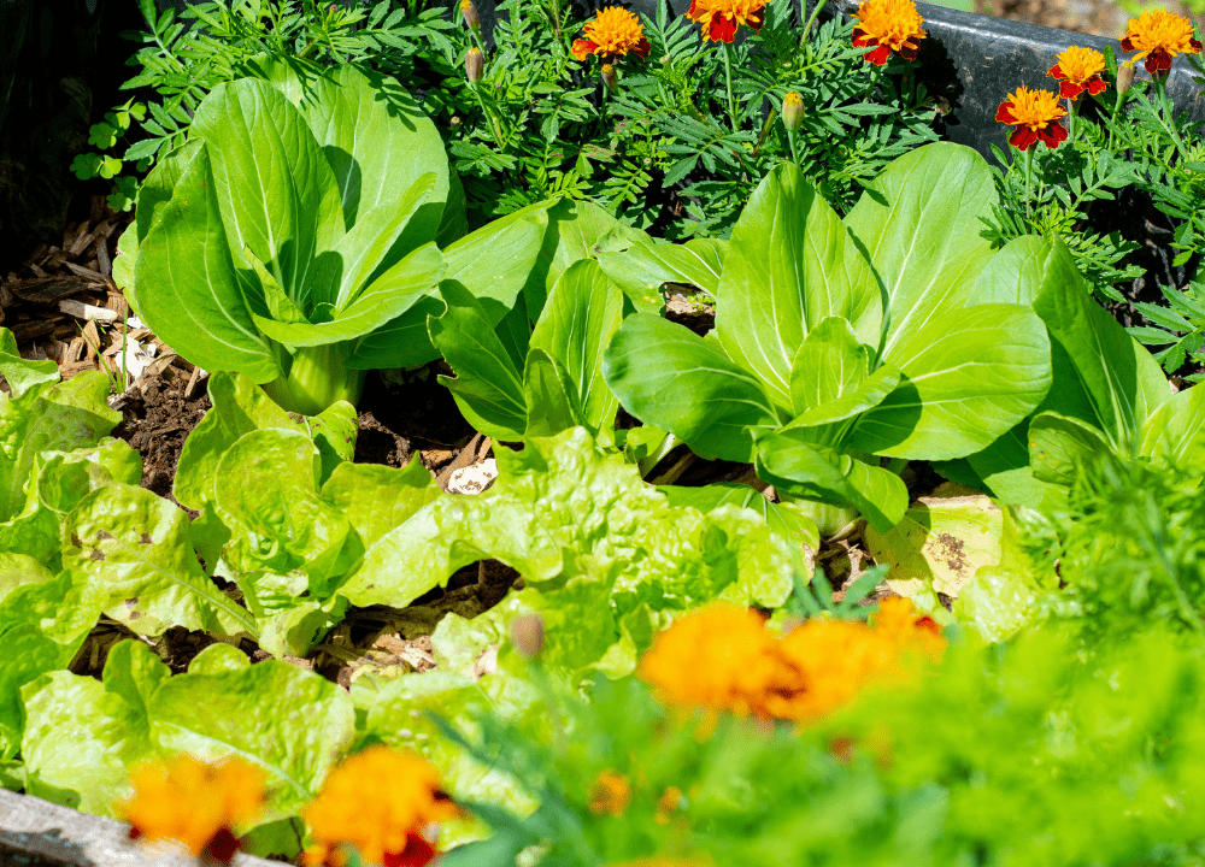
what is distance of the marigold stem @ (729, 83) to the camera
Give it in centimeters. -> 83.0cm
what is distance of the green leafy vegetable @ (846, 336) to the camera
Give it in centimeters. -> 71.9cm
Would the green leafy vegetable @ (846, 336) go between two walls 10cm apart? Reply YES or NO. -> NO
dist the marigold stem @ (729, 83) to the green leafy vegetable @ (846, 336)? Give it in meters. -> 0.209m
